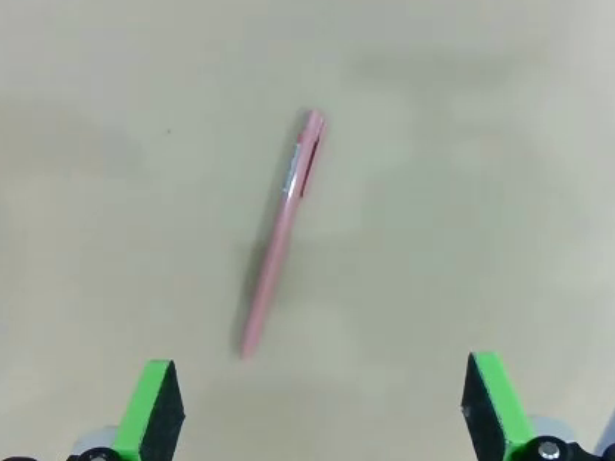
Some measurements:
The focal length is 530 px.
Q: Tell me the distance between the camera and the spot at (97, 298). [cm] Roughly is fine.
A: 29
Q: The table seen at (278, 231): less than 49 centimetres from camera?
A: yes
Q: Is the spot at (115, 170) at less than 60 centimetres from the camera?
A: yes
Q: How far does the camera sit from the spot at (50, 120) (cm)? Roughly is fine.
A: 26
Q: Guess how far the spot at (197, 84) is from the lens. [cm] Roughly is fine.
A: 27
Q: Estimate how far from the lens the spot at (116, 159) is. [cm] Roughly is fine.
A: 27
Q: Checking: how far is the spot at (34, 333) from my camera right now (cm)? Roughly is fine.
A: 29
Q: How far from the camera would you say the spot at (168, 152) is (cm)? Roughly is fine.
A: 27
